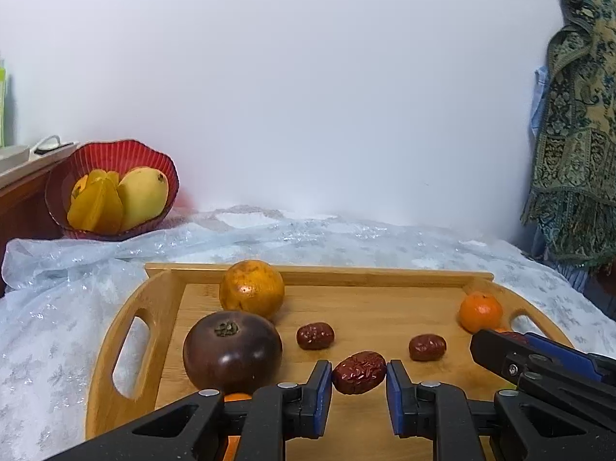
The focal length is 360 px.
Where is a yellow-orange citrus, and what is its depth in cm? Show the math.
Position in the image: (251, 289)
Edge pixels: (222, 280), (285, 294)
Apparent size = sqrt((285 - 222)**2 + (294 - 280)**2) = 65 px
Real size ~ 5.3 cm
Distance = focal length * real size / apparent size = 360 * 5.3 / 65 = 29.4 cm
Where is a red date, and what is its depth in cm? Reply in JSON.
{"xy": [359, 373], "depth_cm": 15.0}
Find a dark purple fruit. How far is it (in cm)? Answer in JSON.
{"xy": [232, 354], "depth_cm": 20.4}
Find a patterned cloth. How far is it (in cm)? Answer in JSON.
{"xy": [614, 137], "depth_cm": 61.4}
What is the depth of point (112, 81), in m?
0.463
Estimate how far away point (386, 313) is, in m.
0.343
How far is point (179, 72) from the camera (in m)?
0.496
